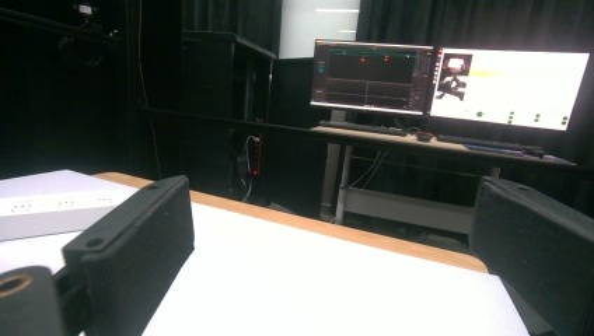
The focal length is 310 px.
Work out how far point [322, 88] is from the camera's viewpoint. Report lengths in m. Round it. 1.8 m.
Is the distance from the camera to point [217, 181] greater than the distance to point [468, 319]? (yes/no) Yes.
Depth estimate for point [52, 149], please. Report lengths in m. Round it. 1.3 m.
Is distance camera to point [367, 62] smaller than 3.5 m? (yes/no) Yes.
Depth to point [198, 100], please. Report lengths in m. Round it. 1.8 m.
